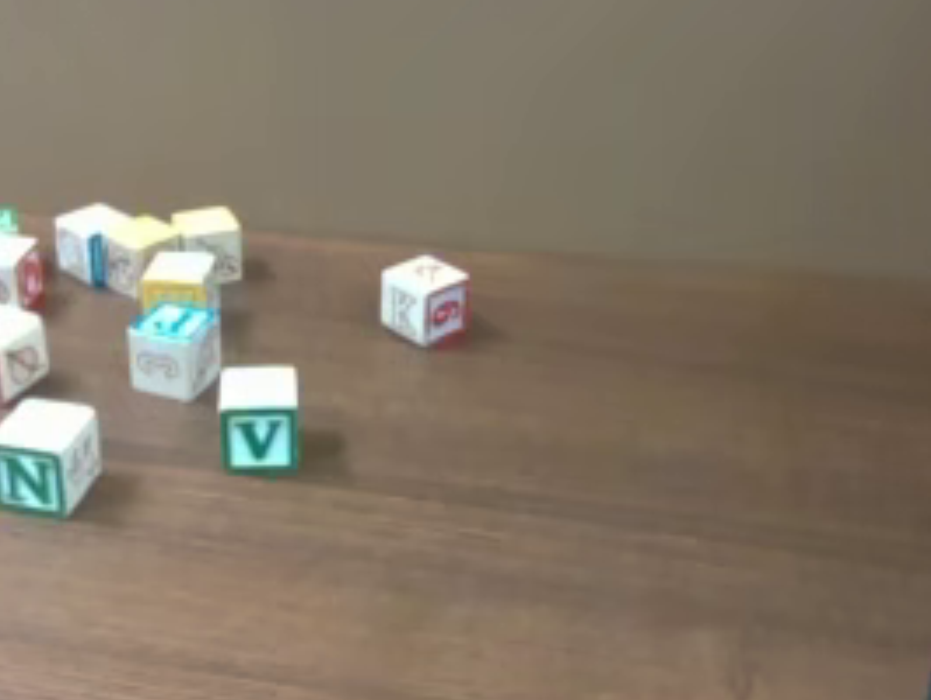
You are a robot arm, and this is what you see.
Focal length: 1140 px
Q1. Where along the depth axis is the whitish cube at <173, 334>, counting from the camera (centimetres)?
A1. about 48.2 centimetres

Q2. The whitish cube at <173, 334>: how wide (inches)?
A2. about 1.5 inches

